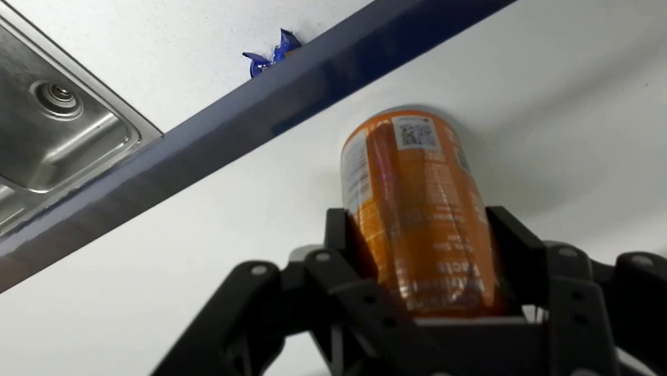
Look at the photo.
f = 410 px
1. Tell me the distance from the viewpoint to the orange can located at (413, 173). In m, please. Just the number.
0.146
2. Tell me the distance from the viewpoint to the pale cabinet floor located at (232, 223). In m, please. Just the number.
0.213
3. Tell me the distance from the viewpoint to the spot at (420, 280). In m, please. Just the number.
0.120
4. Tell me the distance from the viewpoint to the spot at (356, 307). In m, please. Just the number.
0.093
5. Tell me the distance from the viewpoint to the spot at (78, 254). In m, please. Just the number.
0.221
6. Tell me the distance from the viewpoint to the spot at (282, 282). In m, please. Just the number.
0.119
